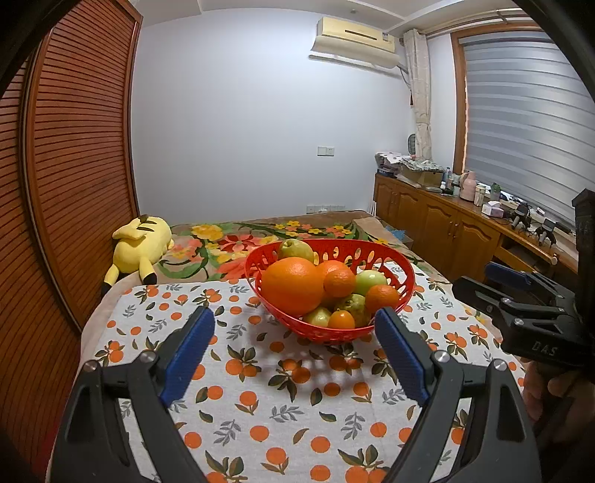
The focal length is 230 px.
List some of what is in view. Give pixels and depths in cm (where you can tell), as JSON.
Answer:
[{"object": "printed cloth", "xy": [283, 409], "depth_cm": 21.8}, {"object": "red basket", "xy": [405, 273]}, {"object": "yellow plush toy", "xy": [140, 245], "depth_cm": 79.3}, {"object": "fruits", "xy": [294, 284], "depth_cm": 28.4}]

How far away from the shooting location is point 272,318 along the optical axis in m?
0.361

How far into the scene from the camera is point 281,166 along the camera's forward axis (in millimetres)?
2084

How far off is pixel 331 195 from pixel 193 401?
7.542 feet

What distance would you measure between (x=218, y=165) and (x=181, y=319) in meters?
1.898

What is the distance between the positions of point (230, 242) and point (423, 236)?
1.488 metres

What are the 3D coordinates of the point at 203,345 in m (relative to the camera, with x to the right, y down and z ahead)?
(-0.046, 0.049, 0.100)

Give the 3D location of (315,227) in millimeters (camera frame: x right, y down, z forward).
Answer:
(125, -119, 1443)

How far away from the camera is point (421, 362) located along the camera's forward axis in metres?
0.069

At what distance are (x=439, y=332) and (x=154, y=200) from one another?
2.367 m

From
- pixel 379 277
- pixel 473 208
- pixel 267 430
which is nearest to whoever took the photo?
pixel 267 430

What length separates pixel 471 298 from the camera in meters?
0.127

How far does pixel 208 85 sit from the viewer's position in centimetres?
156.0

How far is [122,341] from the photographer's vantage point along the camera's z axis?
0.874 feet

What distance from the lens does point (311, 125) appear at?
6.425 feet

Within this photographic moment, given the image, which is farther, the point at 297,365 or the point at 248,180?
the point at 248,180

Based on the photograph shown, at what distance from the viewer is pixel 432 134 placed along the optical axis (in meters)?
1.812

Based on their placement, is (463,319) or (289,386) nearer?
(289,386)
